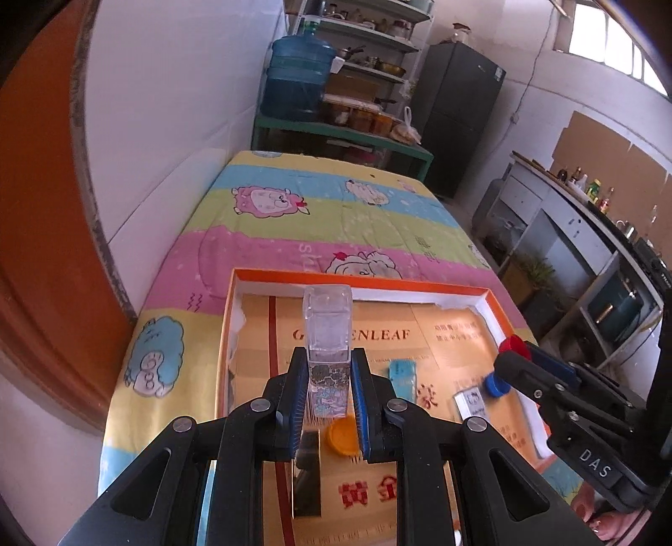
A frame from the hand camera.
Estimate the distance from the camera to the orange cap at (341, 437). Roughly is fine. About 15 cm from the camera.
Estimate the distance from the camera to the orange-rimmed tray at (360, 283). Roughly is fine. About 25 cm from the camera.
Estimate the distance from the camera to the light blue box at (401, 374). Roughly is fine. About 20 cm from the camera.
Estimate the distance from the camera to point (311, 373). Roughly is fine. About 12 cm from the camera.
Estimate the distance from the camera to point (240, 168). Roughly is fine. About 46 cm from the camera.
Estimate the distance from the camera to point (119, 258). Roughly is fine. About 16 cm from the camera.
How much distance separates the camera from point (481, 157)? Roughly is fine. Approximately 192 cm.
